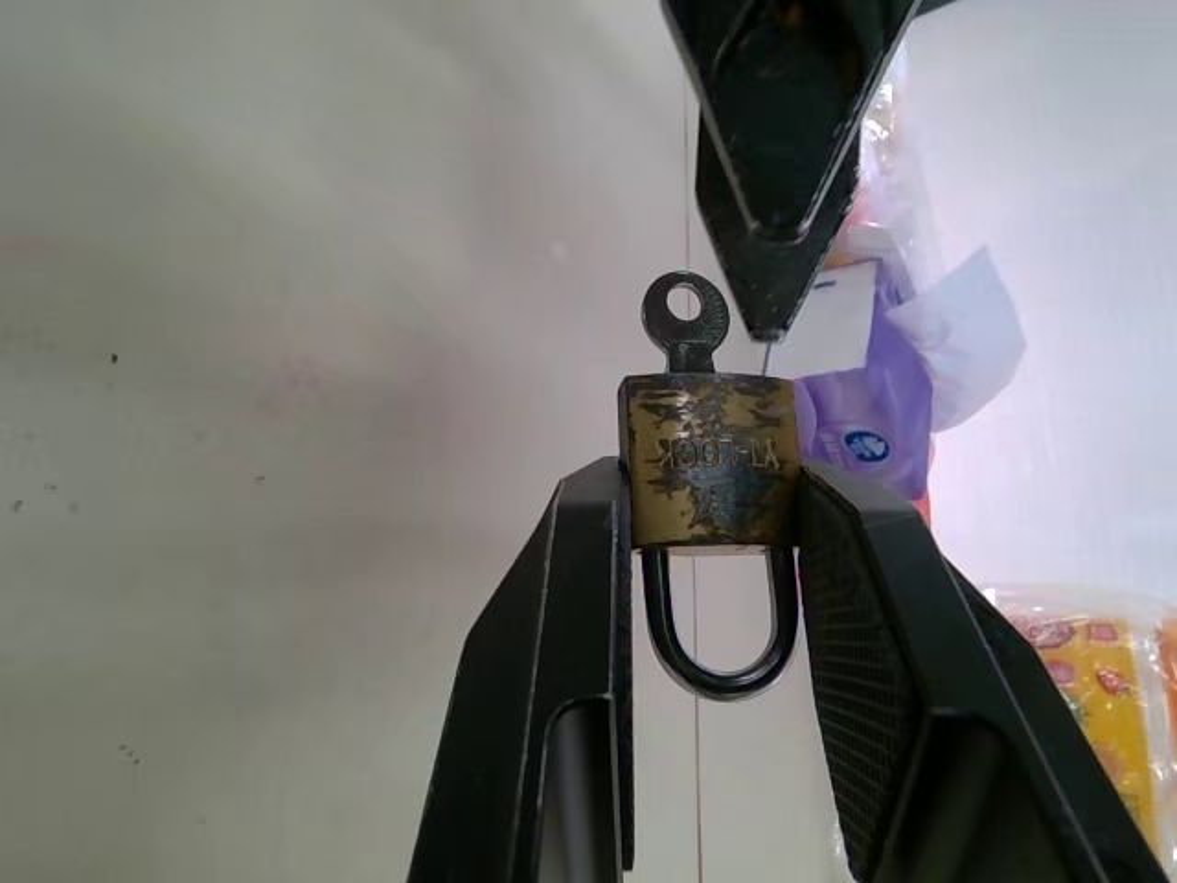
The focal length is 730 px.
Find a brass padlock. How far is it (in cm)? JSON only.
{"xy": [708, 440], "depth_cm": 9.5}
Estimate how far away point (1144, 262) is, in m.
0.540
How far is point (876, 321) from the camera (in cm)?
34.1
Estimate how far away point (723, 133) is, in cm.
9.0
